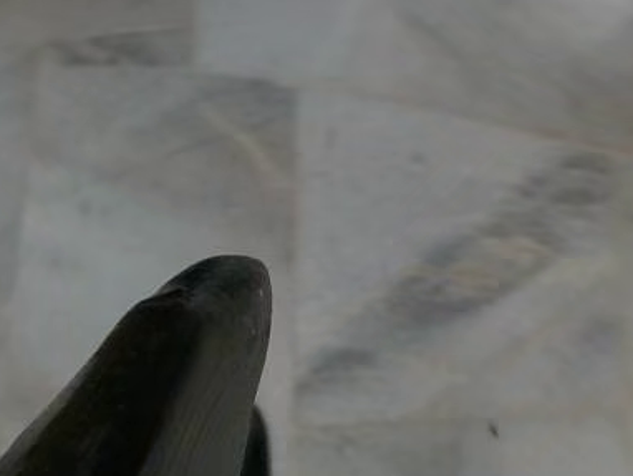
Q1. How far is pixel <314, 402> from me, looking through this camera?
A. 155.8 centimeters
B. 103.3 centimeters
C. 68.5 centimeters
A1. C. 68.5 centimeters

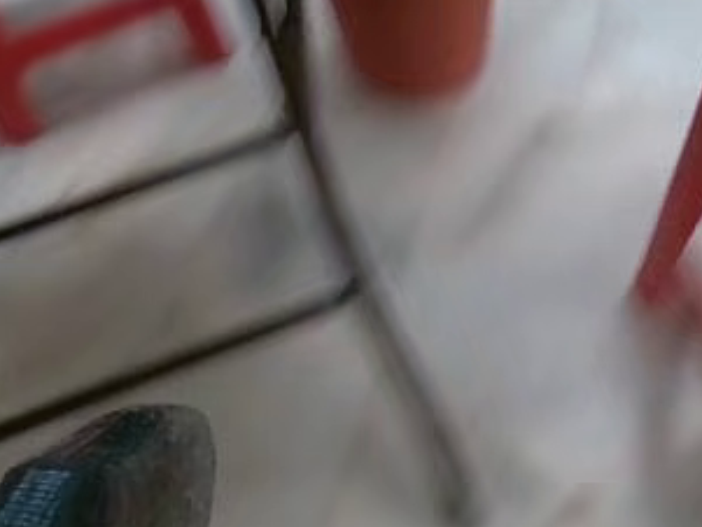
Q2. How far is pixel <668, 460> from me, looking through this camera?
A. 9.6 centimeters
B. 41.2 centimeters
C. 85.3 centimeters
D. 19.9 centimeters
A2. C. 85.3 centimeters

